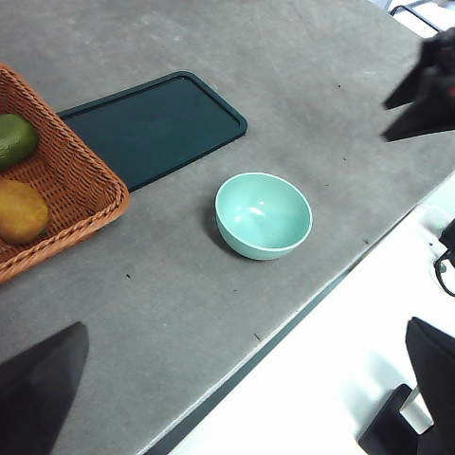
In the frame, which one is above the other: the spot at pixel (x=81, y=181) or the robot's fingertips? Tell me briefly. In the frame, the spot at pixel (x=81, y=181) is above the robot's fingertips.
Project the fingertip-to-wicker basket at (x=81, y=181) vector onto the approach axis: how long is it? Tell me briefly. 0.376 meters along the approach axis.
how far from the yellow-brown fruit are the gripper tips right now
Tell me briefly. I estimate 0.390 meters.
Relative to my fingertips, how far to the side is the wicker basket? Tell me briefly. Probably 0.192 meters to the left.
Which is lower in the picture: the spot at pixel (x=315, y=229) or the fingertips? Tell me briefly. In the picture, the fingertips appear lower than the spot at pixel (x=315, y=229).
